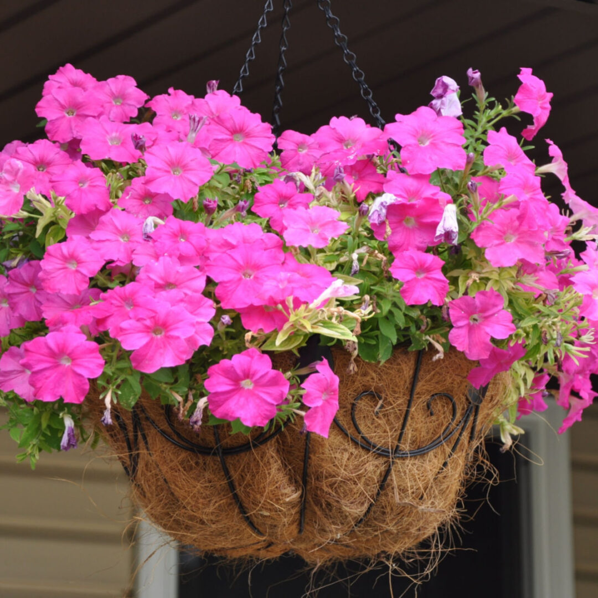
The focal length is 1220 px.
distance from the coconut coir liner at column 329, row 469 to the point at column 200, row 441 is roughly 11.4 centimetres
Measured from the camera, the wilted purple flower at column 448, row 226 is 98.9 centimetres away.
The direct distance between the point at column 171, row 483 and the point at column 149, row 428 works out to 5.2 centimetres.
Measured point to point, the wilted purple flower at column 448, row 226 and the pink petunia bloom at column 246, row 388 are 21.2 centimetres apart.
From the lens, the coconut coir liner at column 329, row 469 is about 103.7 centimetres away.
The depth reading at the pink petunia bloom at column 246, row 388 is 94.1 centimetres.
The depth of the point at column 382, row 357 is 100.7 centimetres.
